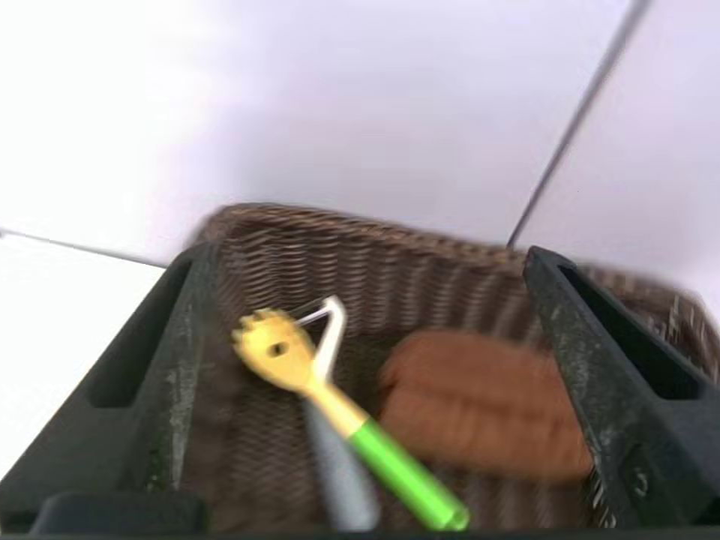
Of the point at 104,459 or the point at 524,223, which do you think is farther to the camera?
the point at 524,223

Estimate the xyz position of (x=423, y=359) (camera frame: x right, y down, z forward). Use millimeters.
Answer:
(35, 49, 269)

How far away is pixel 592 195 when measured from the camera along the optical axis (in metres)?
0.25

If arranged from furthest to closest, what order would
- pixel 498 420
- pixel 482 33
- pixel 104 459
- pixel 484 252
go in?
1. pixel 484 252
2. pixel 498 420
3. pixel 482 33
4. pixel 104 459

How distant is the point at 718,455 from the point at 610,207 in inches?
7.99

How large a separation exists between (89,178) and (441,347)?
256 mm

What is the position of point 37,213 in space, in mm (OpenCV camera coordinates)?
(-256, -45, 369)

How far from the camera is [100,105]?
0.26 metres

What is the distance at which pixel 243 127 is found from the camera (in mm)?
257

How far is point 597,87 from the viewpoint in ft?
0.66

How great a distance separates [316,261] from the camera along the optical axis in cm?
31.2

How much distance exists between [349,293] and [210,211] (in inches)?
4.28

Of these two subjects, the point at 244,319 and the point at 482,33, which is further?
the point at 244,319

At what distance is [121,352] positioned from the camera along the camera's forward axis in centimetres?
8.7

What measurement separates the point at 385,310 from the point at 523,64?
0.594 feet

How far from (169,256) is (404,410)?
9.07 inches

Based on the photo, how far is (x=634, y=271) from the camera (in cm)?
28.8

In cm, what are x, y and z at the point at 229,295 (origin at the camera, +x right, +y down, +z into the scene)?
(-8.2, 1.6, 30.0)

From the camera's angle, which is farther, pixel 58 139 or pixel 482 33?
pixel 58 139

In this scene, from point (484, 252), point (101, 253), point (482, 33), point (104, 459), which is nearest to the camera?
point (104, 459)

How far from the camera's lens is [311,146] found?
0.26m

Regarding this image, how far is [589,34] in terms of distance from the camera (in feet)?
0.61

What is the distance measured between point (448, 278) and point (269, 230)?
0.12 m
